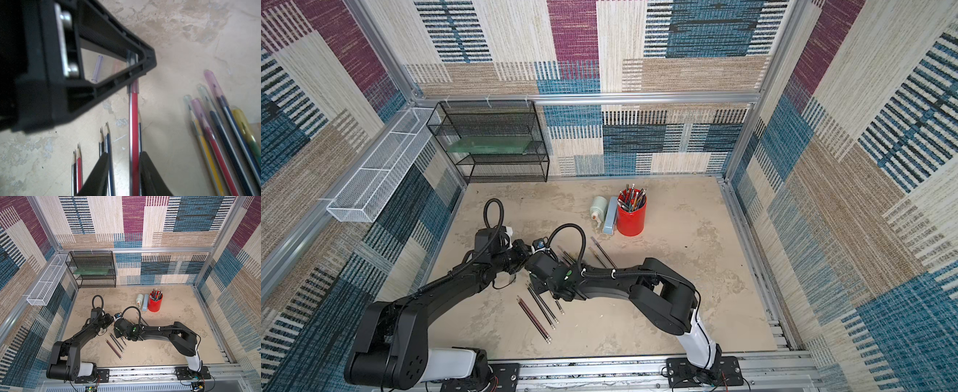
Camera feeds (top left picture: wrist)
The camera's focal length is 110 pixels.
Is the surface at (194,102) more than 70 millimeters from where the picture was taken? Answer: yep
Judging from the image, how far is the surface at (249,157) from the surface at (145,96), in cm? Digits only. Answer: 12.8
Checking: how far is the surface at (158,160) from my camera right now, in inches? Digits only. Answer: 5.7
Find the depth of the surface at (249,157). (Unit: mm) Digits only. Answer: 124
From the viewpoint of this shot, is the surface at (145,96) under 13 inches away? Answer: yep
